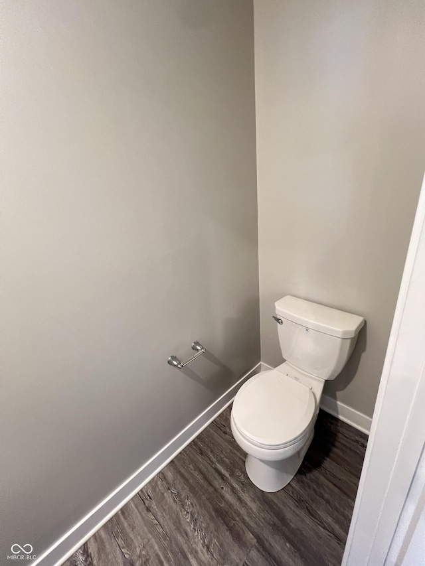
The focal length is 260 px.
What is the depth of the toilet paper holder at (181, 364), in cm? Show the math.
Edges: (169, 365), (202, 345)
True size ≈ 20.4 cm
Apparent size = √((202 - 169)² + (365 - 345)²) = 39 px
Depth = focal length × true size / apparent size = 260 × 20.4 / 39 = 136.0 cm
